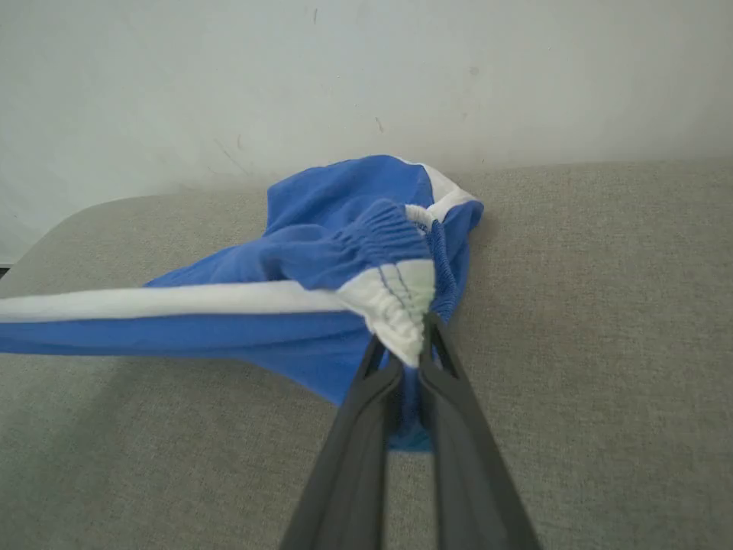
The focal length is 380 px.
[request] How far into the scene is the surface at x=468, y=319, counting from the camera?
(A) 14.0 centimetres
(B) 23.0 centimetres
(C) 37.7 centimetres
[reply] (B)
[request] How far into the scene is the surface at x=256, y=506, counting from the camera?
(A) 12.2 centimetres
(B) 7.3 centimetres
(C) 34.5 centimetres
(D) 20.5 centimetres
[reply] (D)
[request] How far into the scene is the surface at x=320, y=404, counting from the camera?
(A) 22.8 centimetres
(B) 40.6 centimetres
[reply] (A)
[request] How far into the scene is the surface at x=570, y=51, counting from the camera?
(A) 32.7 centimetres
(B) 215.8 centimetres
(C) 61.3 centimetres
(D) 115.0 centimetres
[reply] (A)
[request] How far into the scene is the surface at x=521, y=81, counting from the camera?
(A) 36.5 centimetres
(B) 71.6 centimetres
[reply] (A)
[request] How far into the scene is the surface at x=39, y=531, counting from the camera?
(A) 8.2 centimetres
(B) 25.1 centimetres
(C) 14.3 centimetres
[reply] (B)
